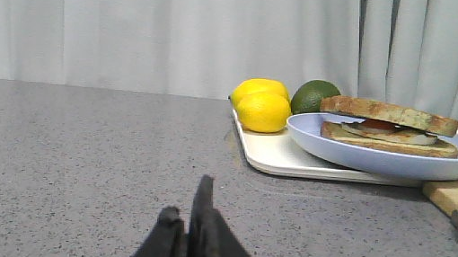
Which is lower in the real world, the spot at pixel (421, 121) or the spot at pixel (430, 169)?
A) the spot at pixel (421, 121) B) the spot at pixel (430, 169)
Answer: B) the spot at pixel (430, 169)
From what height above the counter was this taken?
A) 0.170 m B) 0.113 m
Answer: A) 0.170 m
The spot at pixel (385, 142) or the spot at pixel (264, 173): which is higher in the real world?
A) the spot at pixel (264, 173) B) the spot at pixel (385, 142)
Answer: B) the spot at pixel (385, 142)
